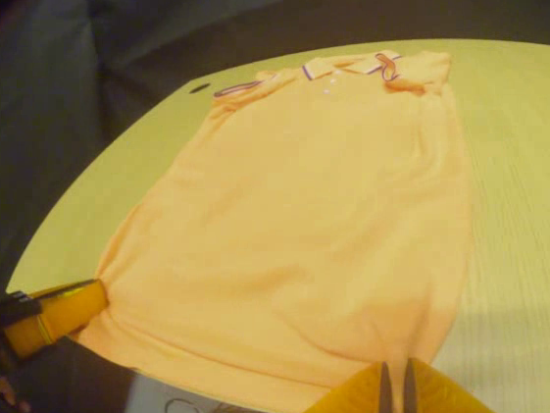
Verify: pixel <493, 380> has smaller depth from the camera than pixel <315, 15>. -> yep
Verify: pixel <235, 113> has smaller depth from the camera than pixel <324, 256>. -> nope
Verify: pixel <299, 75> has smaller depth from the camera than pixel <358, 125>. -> nope
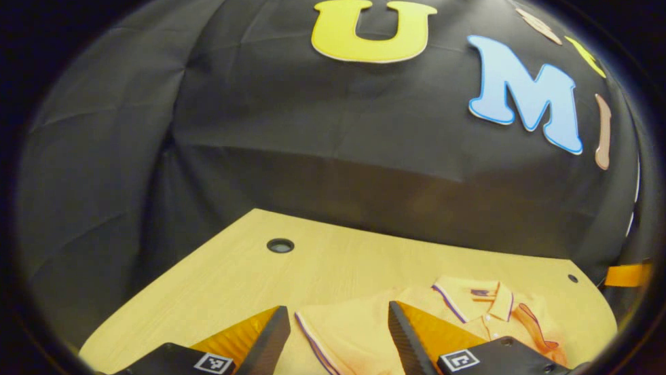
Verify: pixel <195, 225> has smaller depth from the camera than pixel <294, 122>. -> nope
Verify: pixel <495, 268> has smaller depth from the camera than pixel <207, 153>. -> yep
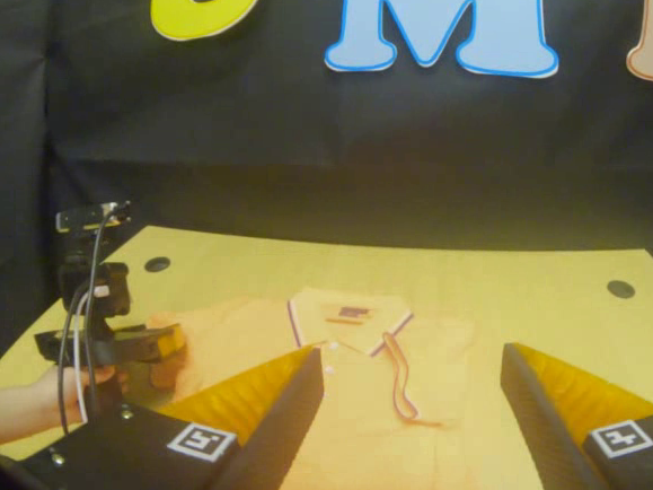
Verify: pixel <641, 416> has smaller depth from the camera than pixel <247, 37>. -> yep
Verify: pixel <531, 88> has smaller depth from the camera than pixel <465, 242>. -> yep
